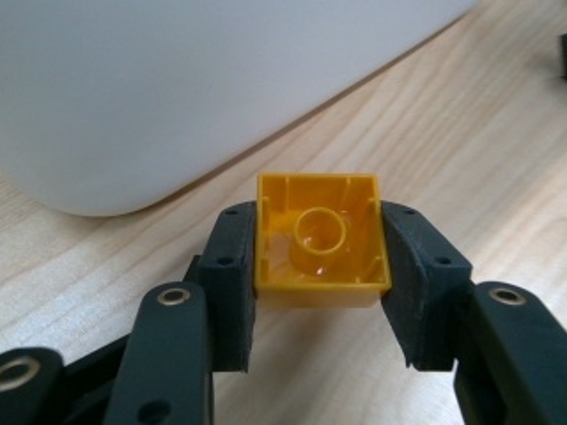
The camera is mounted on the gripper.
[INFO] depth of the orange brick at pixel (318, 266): 9.6 cm
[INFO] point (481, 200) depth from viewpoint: 15.1 cm
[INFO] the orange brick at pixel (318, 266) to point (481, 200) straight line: 8.9 cm
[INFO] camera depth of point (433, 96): 17.5 cm
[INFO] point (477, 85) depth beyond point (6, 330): 6.9 cm
